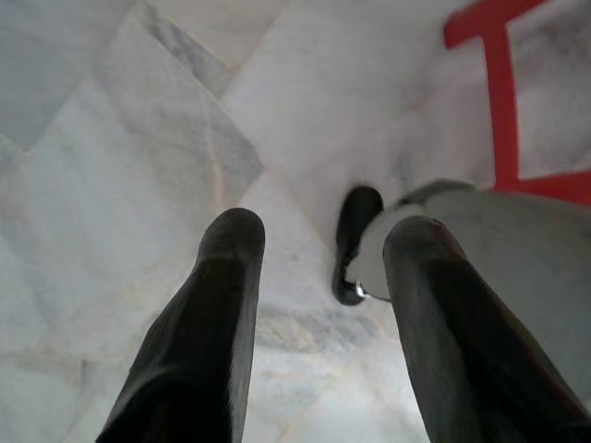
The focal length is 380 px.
Query: Please tell me the depth of the point at (213,102) as seen from the camera.
(A) 607 millimetres (B) 147 millimetres (C) 299 millimetres (D) 1230 millimetres
Result: A
Query: Now find how far the point at (359,142) is from the point at (268,203).
(A) 310 millimetres (B) 535 millimetres (C) 104 millimetres (D) 179 millimetres
Result: D
Query: distance camera the point at (165,187)
(A) 989 millimetres (B) 246 millimetres (C) 391 millimetres (D) 622 millimetres
Result: D
Query: How far is the point at (213,102) away from the point at (262,374)?
(A) 1733 millimetres (B) 898 millimetres (C) 465 millimetres (D) 241 millimetres
Result: C
Query: What's the camera's distance to the point at (262,374)?
(A) 318 millimetres (B) 645 millimetres (C) 1312 millimetres (D) 156 millimetres
Result: B
Query: At what distance from the camera does the point at (265,173) appear?
(A) 615 millimetres (B) 1047 millimetres
Result: A
Query: Estimate the distance that separates the point at (121,73) and the point at (165,187).
(A) 198 millimetres (B) 50 millimetres (C) 100 millimetres
Result: A
Query: Could you estimate how far the point at (268,203) is from the camera?
(A) 266 millimetres (B) 174 millimetres (C) 406 millimetres (D) 619 millimetres
Result: D
